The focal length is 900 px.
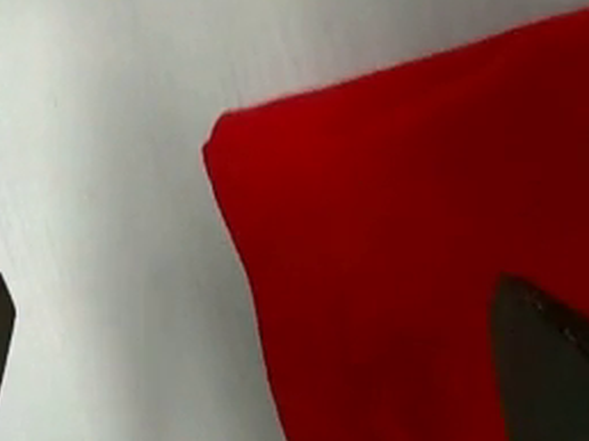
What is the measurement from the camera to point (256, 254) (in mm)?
205

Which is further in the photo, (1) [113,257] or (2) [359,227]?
(1) [113,257]

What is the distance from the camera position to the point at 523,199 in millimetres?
174

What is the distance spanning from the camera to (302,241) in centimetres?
19.9

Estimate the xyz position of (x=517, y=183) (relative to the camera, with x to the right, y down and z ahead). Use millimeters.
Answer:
(43, -7, 174)

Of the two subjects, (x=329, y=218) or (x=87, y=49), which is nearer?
(x=329, y=218)

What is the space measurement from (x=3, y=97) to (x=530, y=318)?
158 mm

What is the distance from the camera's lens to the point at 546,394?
0.120 meters

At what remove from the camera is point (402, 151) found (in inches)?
7.27

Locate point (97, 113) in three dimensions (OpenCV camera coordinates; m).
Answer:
(-0.049, -0.027, 0.220)

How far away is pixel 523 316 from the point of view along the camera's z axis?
0.428 feet

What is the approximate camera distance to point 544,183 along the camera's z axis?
0.563ft

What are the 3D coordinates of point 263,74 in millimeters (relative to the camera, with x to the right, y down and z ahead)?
(-7, -33, 198)

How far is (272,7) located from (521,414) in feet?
0.341

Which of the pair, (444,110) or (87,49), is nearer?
(444,110)

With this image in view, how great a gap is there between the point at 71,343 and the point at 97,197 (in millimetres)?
42

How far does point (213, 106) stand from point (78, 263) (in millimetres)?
59

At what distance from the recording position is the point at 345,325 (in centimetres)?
19.7

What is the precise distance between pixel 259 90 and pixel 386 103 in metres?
0.031

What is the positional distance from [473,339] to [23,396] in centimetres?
13.3

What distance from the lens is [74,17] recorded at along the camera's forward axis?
8.54 inches
